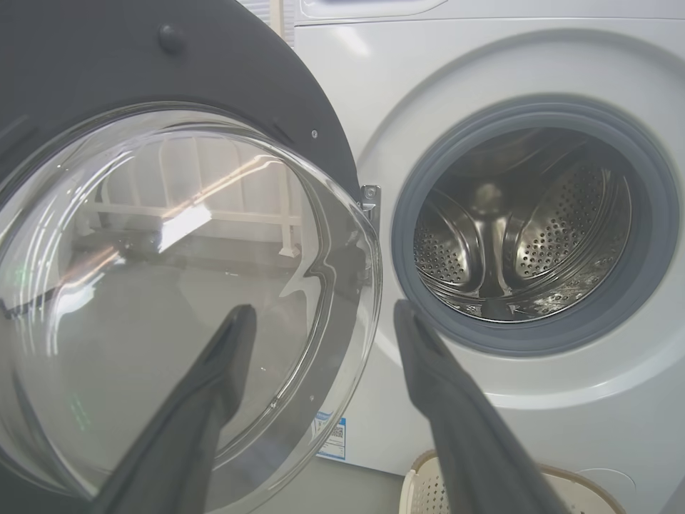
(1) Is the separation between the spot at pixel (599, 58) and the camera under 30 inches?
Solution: Yes
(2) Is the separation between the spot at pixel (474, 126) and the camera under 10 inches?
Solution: No
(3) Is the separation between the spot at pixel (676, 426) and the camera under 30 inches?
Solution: Yes
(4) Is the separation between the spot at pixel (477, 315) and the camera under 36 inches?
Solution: Yes
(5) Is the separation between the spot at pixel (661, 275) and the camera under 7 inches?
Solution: No
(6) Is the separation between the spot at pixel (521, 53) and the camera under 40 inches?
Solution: Yes
